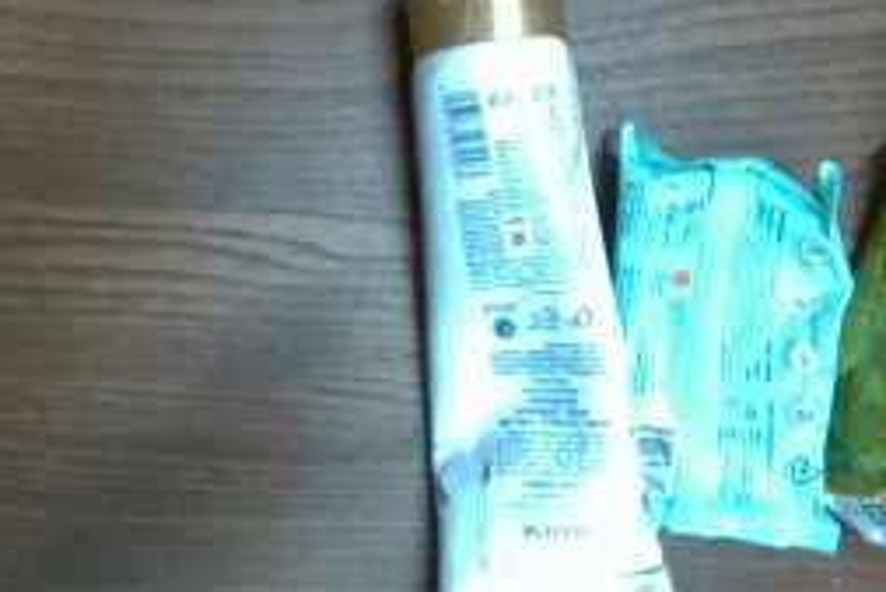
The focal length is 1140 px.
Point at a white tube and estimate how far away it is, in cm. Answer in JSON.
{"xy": [548, 555], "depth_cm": 34.0}
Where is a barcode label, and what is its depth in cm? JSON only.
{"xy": [464, 106], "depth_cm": 33.2}
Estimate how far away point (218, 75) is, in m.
0.365
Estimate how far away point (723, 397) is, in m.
0.355
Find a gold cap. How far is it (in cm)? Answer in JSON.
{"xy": [478, 1], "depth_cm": 33.2}
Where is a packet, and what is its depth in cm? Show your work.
Location: (737, 281)
Endpoints: (721, 536), (739, 158)
Apparent size = √((739 − 721)² + (536 − 158)²) = 378 px
True size ≈ 11.9 cm
Distance = focal length × true size ÷ apparent size = 1140 × 11.9 ÷ 378 = 35.9 cm
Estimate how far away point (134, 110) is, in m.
0.362
